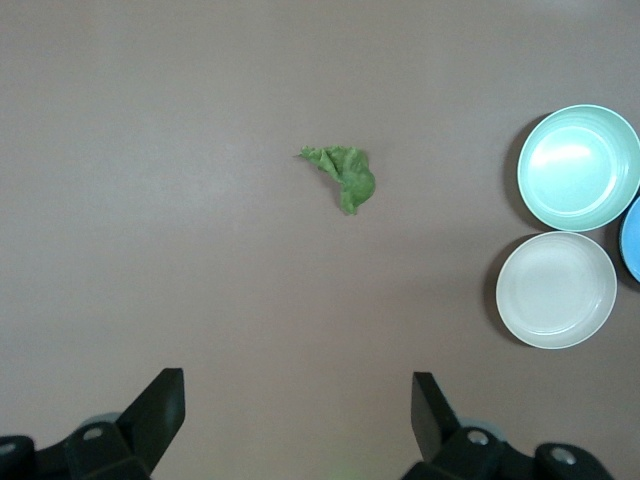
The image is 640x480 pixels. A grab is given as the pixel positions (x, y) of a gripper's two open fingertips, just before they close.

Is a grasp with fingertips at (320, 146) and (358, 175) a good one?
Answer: No

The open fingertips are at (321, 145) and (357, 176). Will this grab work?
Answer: No

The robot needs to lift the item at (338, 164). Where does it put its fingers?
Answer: [[327, 183], [368, 151]]

